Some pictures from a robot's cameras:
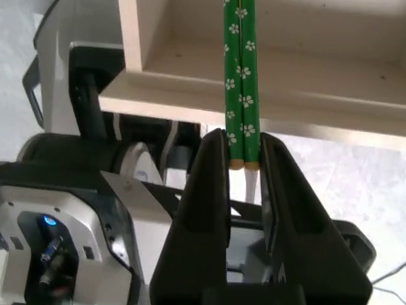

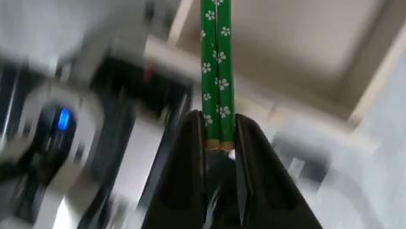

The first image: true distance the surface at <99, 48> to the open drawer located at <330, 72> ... 0.435 m
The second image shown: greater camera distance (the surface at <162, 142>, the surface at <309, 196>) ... the surface at <309, 196>
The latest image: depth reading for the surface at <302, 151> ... 1.001 m
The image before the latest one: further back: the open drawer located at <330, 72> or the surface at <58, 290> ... the surface at <58, 290>
